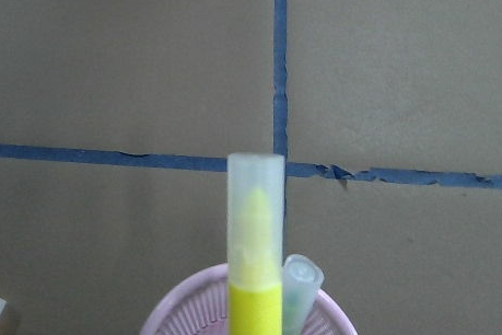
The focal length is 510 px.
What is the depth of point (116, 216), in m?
0.325
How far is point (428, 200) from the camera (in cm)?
32.0
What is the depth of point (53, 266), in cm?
31.1
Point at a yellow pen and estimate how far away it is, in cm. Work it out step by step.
Position in the image: (255, 174)
Endpoints: (228, 275), (281, 275)
Size in pixels = 281 - 228 = 53 px
Physical size ~ 1.4 cm
Distance from the camera = focal length * physical size / size in pixels = 510 * 1.4 / 53 = 13.5 cm
